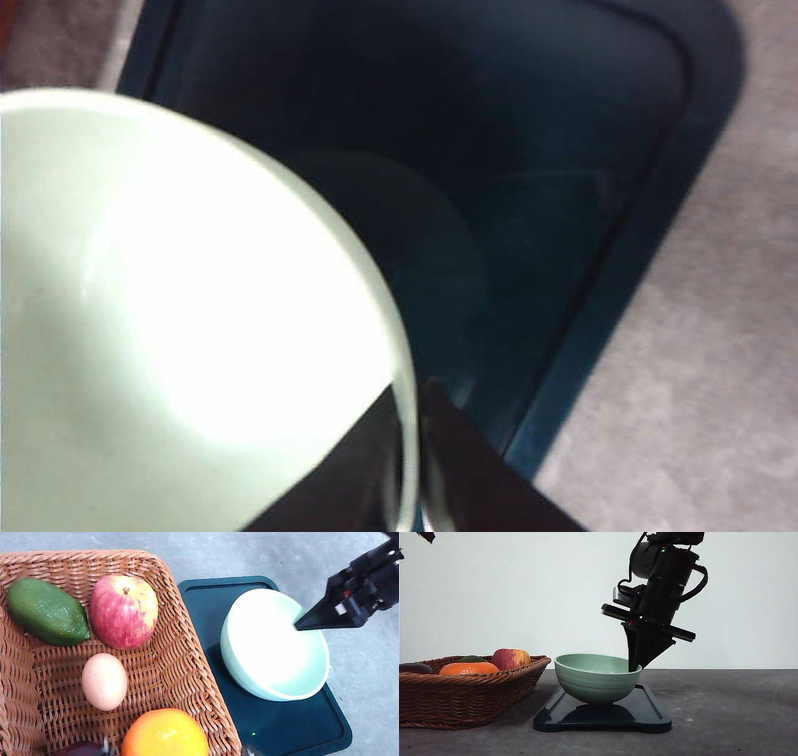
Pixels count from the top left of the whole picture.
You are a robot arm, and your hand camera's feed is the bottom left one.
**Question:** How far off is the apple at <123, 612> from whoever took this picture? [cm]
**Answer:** 31.3 centimetres

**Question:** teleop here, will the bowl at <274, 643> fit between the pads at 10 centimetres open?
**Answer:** Nope

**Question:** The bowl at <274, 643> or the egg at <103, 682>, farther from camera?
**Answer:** The bowl

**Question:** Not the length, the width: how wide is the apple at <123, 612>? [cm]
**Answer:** 6.9 centimetres

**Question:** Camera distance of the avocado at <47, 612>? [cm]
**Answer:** 31.0 centimetres

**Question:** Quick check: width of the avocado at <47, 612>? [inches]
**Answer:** 2.2 inches

